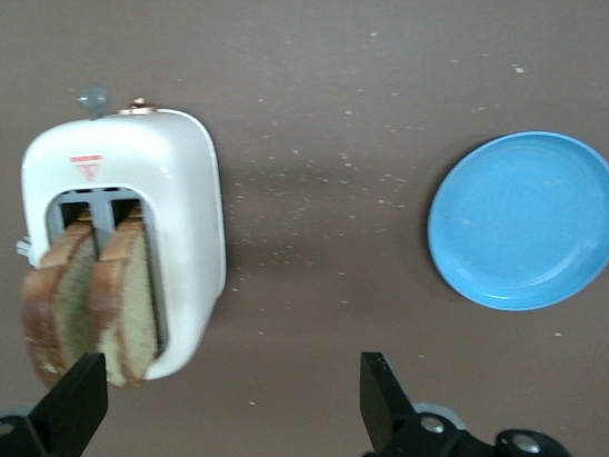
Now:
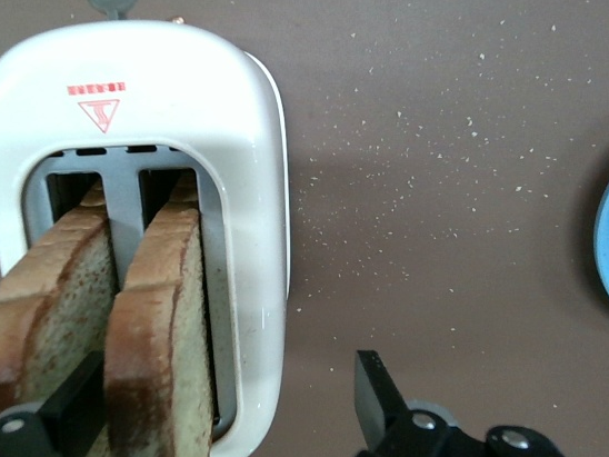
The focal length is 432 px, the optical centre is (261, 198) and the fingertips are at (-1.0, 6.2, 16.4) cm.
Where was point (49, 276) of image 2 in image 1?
[63, 257]
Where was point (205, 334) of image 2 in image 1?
[150, 292]
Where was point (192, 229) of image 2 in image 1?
[138, 232]
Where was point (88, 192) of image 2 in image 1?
[82, 212]
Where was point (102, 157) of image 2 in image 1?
[90, 194]
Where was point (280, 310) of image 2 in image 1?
[198, 280]
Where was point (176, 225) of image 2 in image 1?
[129, 230]
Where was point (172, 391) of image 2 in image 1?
[120, 306]
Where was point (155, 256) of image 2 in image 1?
[115, 245]
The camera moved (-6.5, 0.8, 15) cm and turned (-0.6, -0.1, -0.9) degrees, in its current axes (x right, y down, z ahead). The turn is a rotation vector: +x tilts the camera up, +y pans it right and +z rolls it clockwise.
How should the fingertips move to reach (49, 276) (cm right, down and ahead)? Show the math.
Same point in image 1: (63, 257)
Lens distortion: small
Without the rotation = (63, 257) rotated by (0.6, 0.1, 0.9) degrees = (63, 249)
Disparity in y = 249 - 276 = -27 px
Pixels from centre = 249 - 198 = 51 px
Depth = (focal length * move down - pixels from centre * move ahead) / disparity = (432 * 0.8 - 51 * 15) / (-27) = (345.6 - 765) / (-27) = -419.4 / (-27) = 15.5 cm
Right of the camera = (x - centre x) * depth / focal length = (49 - 261) * 15.5 / 432 = -7.6 cm
Down from the camera = (y - centre y) * depth / focal length = (276 - 198) * 15.5 / 432 = 2.8 cm
Offset = (right, down, depth) - fingertips = (-7.6, 2.8, 15.5) - (-1.0, 6.2, 16.4) = (-6.6, -3.4, -0.9) cm
Would closing now pinch that exact spot? no
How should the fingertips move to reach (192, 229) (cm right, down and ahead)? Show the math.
Same point in image 1: (138, 232)
Lens distortion: small
Without the rotation = (138, 232) rotated by (0.6, 0.1, 0.9) degrees = (138, 226)
Disparity in x = 138 - 192 = -54 px
Pixels from centre = 138 - 261 = -123 px
Depth = (focal length * move right - pixels from centre * move ahead) / disparity = (432 * (-6.5) - (-123) * 15) / (-54) = (-2808 - (-1845)) / (-54) = -963 / (-54) = 17.8 cm
Right of the camera = (x - centre x) * depth / focal length = (192 - 261) * 17.8 / 432 = -2.8 cm
Down from the camera = (y - centre y) * depth / focal length = (229 - 198) * 17.8 / 432 = 1.3 cm
Offset = (right, down, depth) - fingertips = (-2.8, 1.3, 17.8) - (-1.0, 6.2, 16.4) = (-1.8, -4.9, 1.4) cm
Would closing now pinch that exact spot? no
